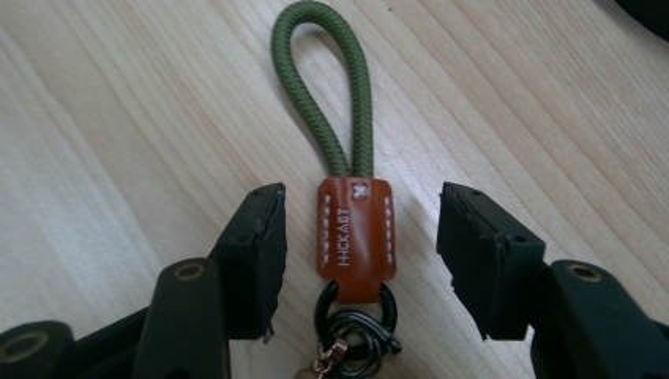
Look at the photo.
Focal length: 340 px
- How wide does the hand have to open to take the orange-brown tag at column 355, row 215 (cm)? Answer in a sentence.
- The real-world width of the orange-brown tag at column 355, row 215 is close to 2.4 centimeters.
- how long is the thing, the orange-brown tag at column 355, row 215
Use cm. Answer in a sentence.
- The object referred to as the orange-brown tag at column 355, row 215 is roughly 3.9 centimeters long.
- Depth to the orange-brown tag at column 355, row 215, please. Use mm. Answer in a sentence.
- In this image, the depth of the orange-brown tag at column 355, row 215 is roughly 108 millimeters.
